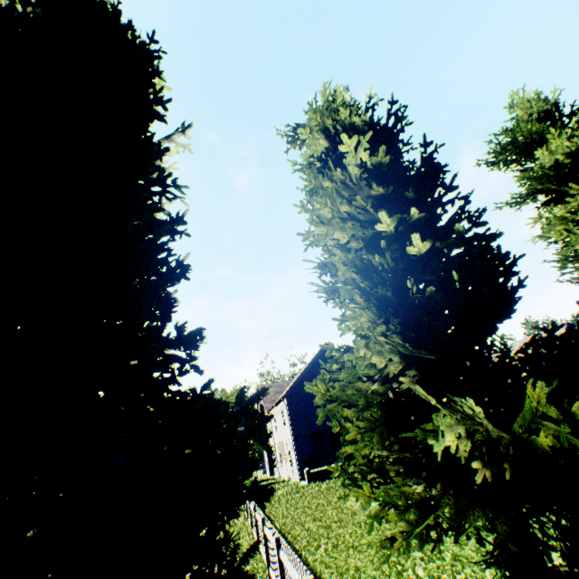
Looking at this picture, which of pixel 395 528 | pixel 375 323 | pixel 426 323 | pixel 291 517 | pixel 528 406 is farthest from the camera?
pixel 291 517

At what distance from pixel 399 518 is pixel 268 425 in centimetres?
3687

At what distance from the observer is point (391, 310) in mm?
4723

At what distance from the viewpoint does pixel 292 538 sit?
9773mm

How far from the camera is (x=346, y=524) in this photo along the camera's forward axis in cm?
1018

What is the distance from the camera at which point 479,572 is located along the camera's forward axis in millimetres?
5375

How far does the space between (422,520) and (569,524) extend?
185 centimetres

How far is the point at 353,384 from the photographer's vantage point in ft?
16.5

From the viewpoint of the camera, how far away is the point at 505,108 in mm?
12625

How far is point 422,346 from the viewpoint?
5.18m

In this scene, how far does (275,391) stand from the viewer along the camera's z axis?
131 feet

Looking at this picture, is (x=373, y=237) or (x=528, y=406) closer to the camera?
(x=528, y=406)

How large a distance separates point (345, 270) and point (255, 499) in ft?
13.7

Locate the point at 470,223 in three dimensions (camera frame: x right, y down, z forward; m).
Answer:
(3.37, -1.23, 5.37)

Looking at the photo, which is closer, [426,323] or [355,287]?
[426,323]

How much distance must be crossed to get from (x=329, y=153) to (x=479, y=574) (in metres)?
9.32

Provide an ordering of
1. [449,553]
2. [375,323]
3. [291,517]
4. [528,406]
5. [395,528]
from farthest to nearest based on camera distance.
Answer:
1. [291,517]
2. [395,528]
3. [449,553]
4. [375,323]
5. [528,406]

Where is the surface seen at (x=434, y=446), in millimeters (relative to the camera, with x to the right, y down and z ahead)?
(1624, 1756, 3238)

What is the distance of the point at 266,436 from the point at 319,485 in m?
21.2

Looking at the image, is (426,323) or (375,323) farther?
(375,323)

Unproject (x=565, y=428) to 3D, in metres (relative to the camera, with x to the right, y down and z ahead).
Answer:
(2.74, 1.38, 2.88)

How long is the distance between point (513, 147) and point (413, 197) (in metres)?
9.95

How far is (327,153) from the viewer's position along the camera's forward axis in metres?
7.73
